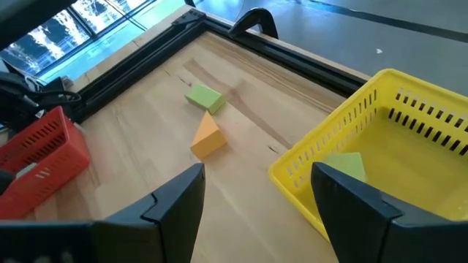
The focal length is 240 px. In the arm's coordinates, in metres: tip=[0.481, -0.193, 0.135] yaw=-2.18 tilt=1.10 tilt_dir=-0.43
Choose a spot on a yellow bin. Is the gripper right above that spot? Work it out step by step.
Yellow bin: at (398, 123)
Where the gripper would land: (303, 250)
Offset right in the image ≈ 0.117 m
Offset up in the image ≈ 0.107 m
Image right, in the arm's axes = (cos(yaw), sin(yaw)) = (cos(-2.18), sin(-2.18)) = (-0.572, -0.820)
Image up, in the arm's axes = (-sin(yaw), cos(yaw)) = (0.820, -0.572)
Move = offset right · image right + offset up · image up = 0.117 · (-0.572, -0.820) + 0.107 · (0.820, -0.572) = (0.021, -0.157) m
New position = tip + move = (0.481, -0.193) + (0.021, -0.157) = (0.502, -0.350) m
Distance to move = √(0.021² + (-0.157)²) = 0.158 m
Lined up (within 0.02 m)? 0.158 ≥ 0.02, so no
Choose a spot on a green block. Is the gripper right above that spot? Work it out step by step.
Green block: at (207, 98)
Where the gripper would land: (303, 250)
Offset right in the image ≈ -0.101 m
Offset up in the image ≈ 0.209 m
Image right, in the arm's axes = (cos(yaw), sin(yaw)) = (cos(-2.18), sin(-2.18)) = (-0.572, -0.820)
Image up, in the arm's axes = (-sin(yaw), cos(yaw)) = (0.820, -0.572)
Move = offset right · image right + offset up · image up = -0.101 · (-0.572, -0.820) + 0.209 · (0.820, -0.572) = (0.229, -0.037) m
New position = tip + move = (0.481, -0.193) + (0.229, -0.037) = (0.710, -0.230) m
Distance to move = √(0.229² + (-0.037)²) = 0.232 m
Lined up (within 0.02 m)? 0.232 ≥ 0.02, so no
